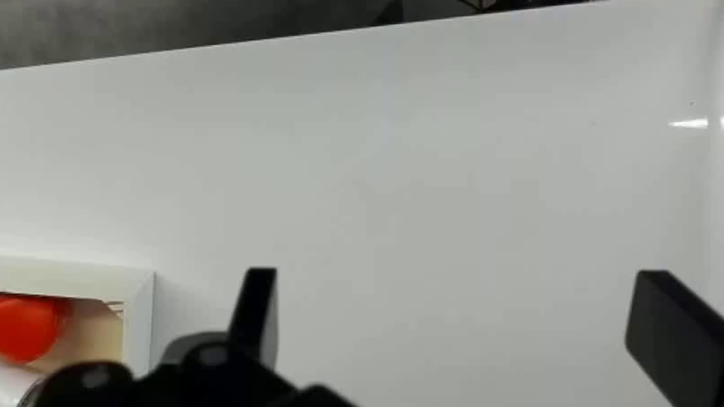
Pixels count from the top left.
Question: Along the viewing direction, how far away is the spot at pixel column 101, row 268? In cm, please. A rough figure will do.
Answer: Approximately 45 cm.

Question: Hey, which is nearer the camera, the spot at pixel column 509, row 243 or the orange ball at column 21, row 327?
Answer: The orange ball at column 21, row 327.

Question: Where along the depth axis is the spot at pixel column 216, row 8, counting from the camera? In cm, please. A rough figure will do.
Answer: Approximately 125 cm.

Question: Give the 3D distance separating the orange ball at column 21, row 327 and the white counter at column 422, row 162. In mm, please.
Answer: Approximately 290 mm.

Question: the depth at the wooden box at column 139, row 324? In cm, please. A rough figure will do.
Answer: Approximately 43 cm.

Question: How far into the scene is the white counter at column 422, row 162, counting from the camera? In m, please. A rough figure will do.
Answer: Approximately 0.46 m.

